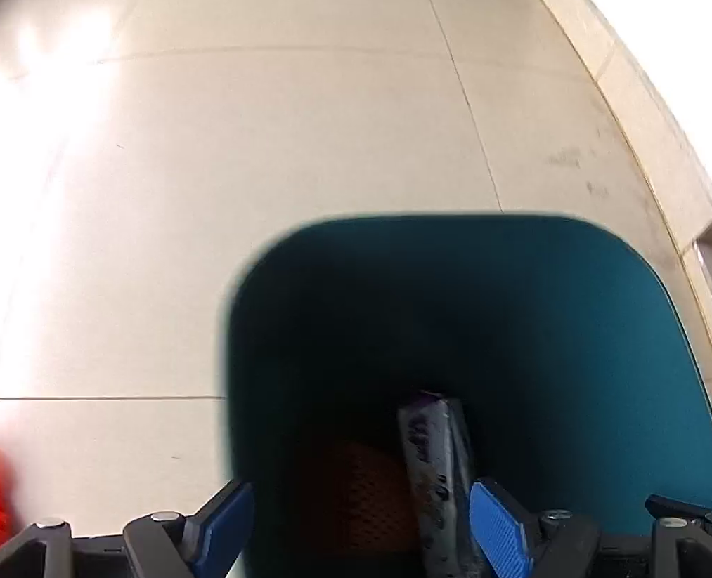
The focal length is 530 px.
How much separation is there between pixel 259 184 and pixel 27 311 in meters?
0.303

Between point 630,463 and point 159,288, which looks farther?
point 159,288

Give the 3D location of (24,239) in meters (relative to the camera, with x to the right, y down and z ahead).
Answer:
(-0.398, -0.074, 0.544)

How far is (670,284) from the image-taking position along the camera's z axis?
60.3cm

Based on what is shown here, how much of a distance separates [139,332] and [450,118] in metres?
0.497

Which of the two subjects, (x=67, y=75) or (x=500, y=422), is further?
(x=67, y=75)

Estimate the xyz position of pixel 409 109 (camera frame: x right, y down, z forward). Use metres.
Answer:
(0.073, -0.254, 0.711)

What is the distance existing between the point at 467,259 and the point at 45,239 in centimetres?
51.1

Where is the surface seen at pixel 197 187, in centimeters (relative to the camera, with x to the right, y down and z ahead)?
(-18.7, -12.5, 60.1)

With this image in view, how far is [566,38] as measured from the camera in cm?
91.4

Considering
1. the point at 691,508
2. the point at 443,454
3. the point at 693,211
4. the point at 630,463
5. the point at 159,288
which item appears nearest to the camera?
the point at 691,508

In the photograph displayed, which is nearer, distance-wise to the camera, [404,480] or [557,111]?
[404,480]

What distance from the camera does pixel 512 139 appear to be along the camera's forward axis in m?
0.706

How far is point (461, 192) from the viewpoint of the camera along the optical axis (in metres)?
0.635

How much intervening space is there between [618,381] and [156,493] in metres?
0.378

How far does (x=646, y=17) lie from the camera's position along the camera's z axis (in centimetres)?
68.3

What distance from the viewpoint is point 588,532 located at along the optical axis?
85 mm

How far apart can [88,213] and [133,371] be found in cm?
22.4

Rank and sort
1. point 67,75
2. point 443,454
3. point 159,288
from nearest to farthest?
1. point 443,454
2. point 159,288
3. point 67,75

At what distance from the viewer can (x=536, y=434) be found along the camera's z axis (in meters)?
0.354

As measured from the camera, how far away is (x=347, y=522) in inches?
14.08

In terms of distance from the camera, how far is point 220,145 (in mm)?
640

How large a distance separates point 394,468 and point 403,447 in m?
0.018
